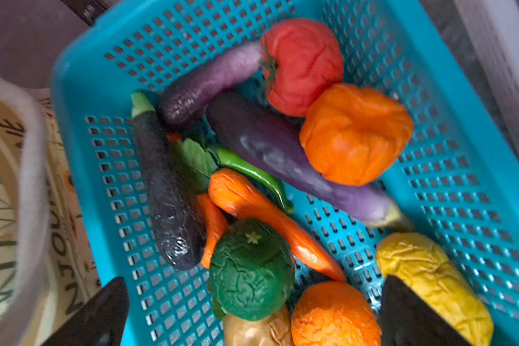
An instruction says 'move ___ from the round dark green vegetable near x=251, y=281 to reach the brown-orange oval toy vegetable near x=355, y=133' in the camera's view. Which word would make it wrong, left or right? left
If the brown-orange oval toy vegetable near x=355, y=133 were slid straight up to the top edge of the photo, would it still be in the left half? no
